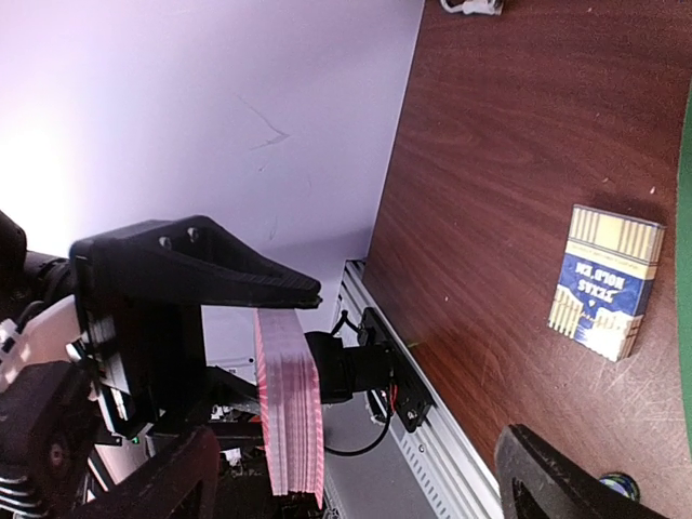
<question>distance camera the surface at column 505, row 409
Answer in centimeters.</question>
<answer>29.8 centimeters.</answer>
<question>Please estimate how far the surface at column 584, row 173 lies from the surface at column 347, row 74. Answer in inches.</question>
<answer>14.6 inches.</answer>
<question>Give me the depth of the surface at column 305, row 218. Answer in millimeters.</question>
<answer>589 millimeters.</answer>
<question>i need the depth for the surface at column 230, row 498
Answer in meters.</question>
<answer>2.234 meters.</answer>
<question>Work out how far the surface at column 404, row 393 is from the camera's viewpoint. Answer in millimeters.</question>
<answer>442 millimeters.</answer>
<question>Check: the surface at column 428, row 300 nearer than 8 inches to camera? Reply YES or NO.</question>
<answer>NO.</answer>
